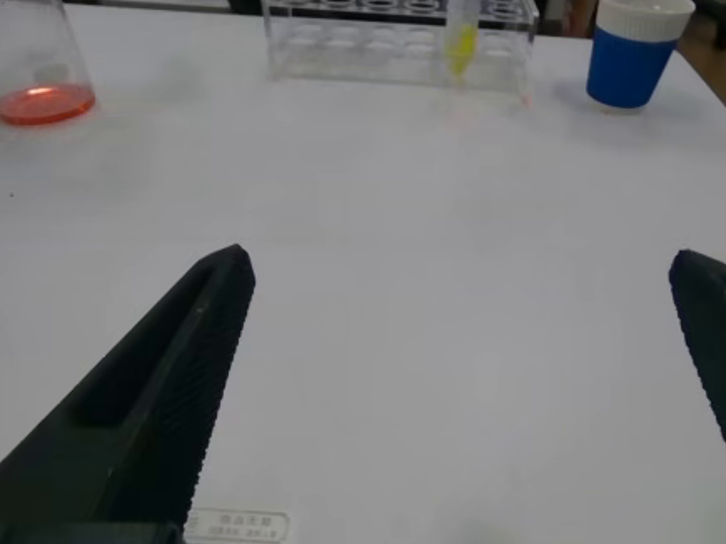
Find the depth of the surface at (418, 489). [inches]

I'd estimate 8.7 inches.

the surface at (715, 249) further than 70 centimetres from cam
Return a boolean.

False

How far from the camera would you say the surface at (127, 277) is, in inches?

12.8 inches or so.

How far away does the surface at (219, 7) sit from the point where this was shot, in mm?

Roughly 2010 millimetres from the viewpoint.

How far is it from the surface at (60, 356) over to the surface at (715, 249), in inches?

Somewhere around 15.3 inches.

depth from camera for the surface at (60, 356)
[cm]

28.2 centimetres or so.

